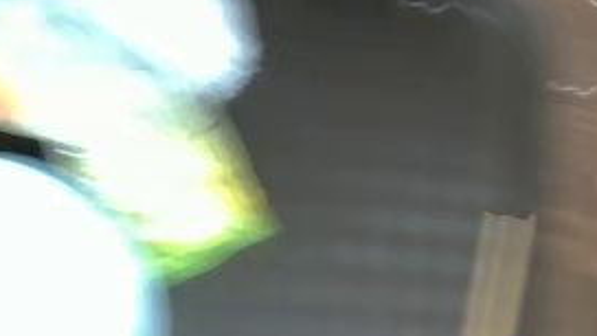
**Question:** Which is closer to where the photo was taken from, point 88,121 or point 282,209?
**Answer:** Point 88,121.

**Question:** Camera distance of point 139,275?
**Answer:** 29.3 cm.

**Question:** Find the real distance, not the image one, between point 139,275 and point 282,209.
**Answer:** 6.7 cm.

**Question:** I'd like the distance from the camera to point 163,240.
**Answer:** 29.1 cm.

